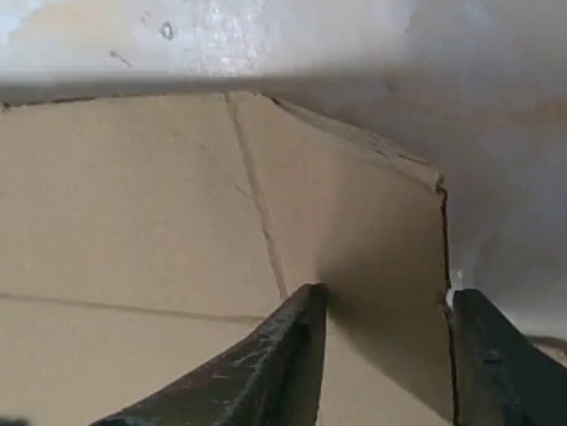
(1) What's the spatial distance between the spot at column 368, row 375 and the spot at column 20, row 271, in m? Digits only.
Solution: 0.098
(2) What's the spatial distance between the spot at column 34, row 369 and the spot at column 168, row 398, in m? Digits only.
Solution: 0.143
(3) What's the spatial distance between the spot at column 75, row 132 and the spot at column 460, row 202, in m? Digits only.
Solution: 0.090
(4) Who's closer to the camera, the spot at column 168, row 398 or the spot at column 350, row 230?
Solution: spot at column 168, row 398
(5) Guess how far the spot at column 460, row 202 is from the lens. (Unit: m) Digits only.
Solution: 0.139
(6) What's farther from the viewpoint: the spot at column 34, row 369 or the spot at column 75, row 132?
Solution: spot at column 34, row 369
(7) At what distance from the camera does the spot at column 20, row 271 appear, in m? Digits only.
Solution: 0.198
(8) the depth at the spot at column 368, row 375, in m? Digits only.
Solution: 0.164
